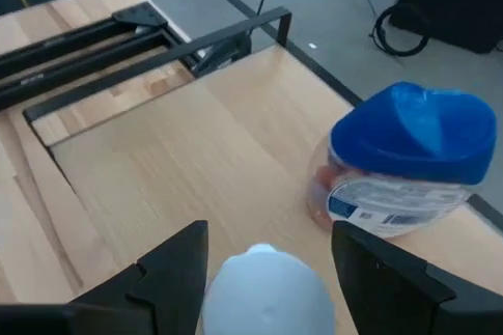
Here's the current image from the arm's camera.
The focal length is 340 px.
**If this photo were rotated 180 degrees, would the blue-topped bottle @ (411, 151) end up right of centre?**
No

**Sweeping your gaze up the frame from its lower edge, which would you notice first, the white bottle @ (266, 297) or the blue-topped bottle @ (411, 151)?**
The white bottle

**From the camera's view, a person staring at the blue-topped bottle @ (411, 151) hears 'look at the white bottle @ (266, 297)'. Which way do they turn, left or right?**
Left

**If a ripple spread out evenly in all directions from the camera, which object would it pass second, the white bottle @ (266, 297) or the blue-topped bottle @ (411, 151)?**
The blue-topped bottle

